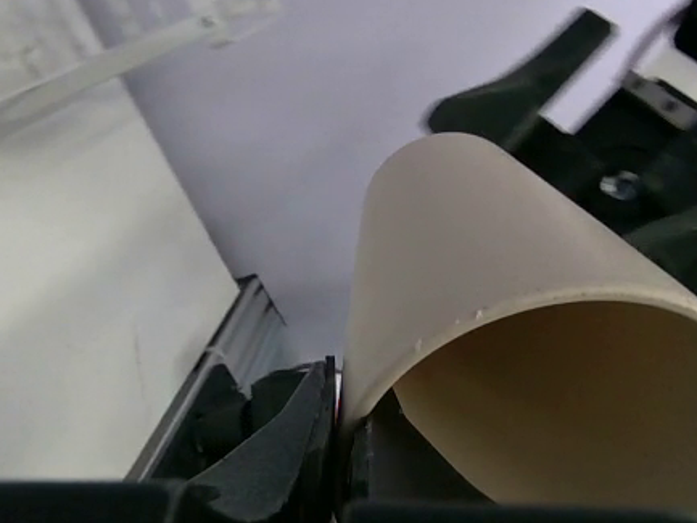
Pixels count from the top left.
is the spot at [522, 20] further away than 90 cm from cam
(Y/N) N
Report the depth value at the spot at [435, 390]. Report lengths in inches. ~7.2 in
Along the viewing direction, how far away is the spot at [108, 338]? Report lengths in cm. ~58.8 cm
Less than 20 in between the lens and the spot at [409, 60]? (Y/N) N
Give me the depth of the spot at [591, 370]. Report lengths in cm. ~16.1 cm
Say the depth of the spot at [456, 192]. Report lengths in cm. ~15.6 cm
